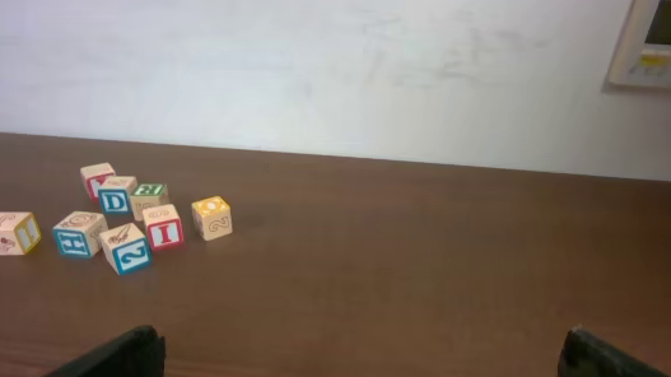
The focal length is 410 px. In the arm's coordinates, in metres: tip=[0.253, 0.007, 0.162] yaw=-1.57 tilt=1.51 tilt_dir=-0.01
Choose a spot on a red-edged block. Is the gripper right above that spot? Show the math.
Red-edged block: pixel (163, 223)
Going straight down, the gripper lands: below the image
Gap right in the image ≈ -0.178 m
Gap up in the image ≈ 0.264 m
Image right, in the arm's axes = (cos(yaw), sin(yaw)) = (cos(-1.57), sin(-1.57)) = (0.001, -1.000)
Image up, in the arm's axes = (-sin(yaw), cos(yaw)) = (1.000, 0.001)
Move = gap right × image right + gap up × image up = -0.178 × (0.001, -1.000) + 0.264 × (1.000, 0.001) = (0.264, 0.178) m
Target = tip + move = (0.253, 0.007) + (0.264, 0.178) = (0.517, 0.185) m
Length of the move = √(0.264² + 0.178²) = 0.318 m
Lined up (within 0.02 m)? 0.318 ≥ 0.02, so no
